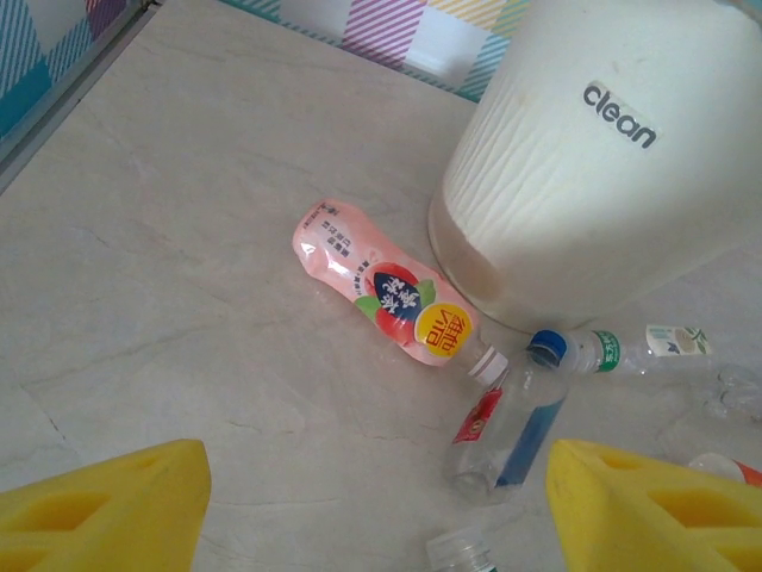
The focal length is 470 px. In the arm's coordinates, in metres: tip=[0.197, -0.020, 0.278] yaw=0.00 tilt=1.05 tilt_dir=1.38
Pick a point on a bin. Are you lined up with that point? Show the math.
Bin: pixel (595, 179)
Where the gripper would land if lowered vertically: (249, 547)
Error right in the image ≈ 0.168 m
Error up in the image ≈ 0.195 m
Image right, in the arm's axes = (cos(yaw), sin(yaw)) = (cos(0.00), sin(0.00)) = (1.000, 0.000)
Image up, in the arm's axes = (-sin(yaw), cos(yaw)) = (0.000, 1.000)
Move = error right · image right + error up · image up = 0.168 · (1.000, 0.000) + 0.195 · (0.000, 1.000) = (0.168, 0.195) m
New position = tip + move = (0.197, -0.020) + (0.168, 0.195) = (0.365, 0.175) m
Distance to move = √(0.168² + 0.195²) = 0.257 m
Lined up (within 0.02 m)? 0.257 ≥ 0.02, so no
